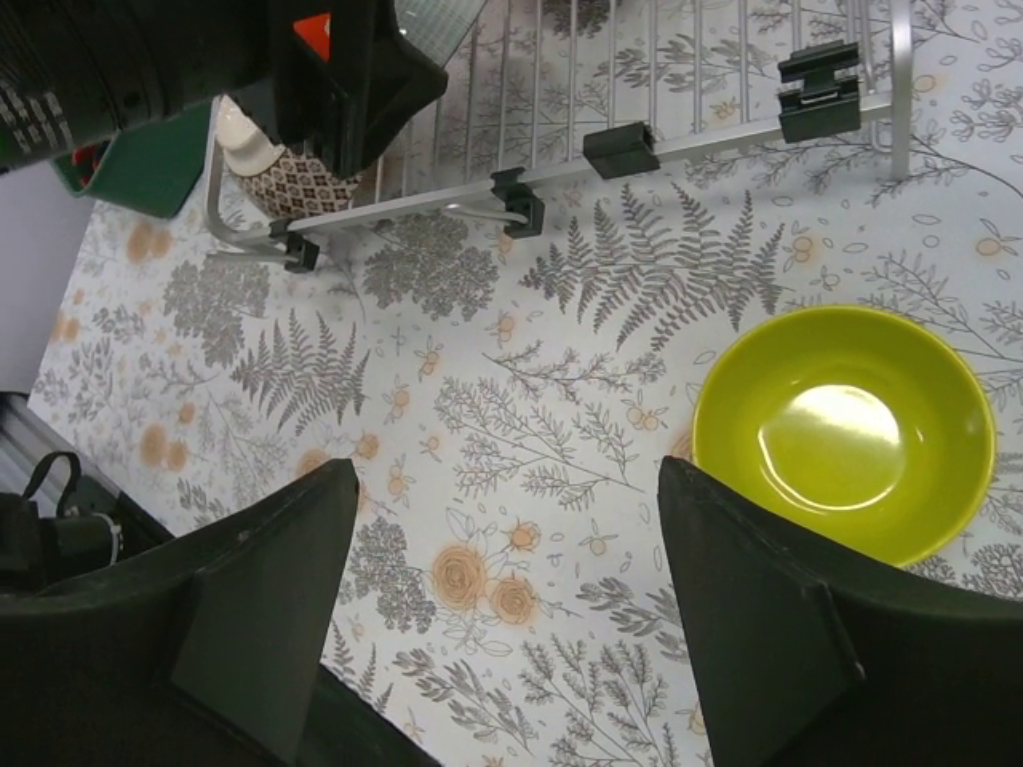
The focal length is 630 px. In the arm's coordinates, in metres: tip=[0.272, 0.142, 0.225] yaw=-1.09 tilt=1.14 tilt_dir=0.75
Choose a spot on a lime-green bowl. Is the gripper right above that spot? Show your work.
Lime-green bowl: at (841, 424)
Going straight down, the gripper lands at: (709, 497)
Gap right in the image ≈ 0.065 m
Gap up in the image ≈ 0.034 m
Image right, in the arm's axes = (cos(yaw), sin(yaw)) = (cos(-1.09), sin(-1.09)) = (0.462, -0.887)
Image up, in the arm's axes = (-sin(yaw), cos(yaw)) = (0.887, 0.462)
Move = gap right × image right + gap up × image up = 0.065 × (0.462, -0.887) + 0.034 × (0.887, 0.462) = (0.060, -0.042) m
New position = tip + move = (0.272, 0.142) + (0.060, -0.042) = (0.332, 0.100) m
Distance to move = √(0.060² + (-0.042)²) = 0.073 m
Lined up (within 0.02 m)? 0.073 ≥ 0.02, so no
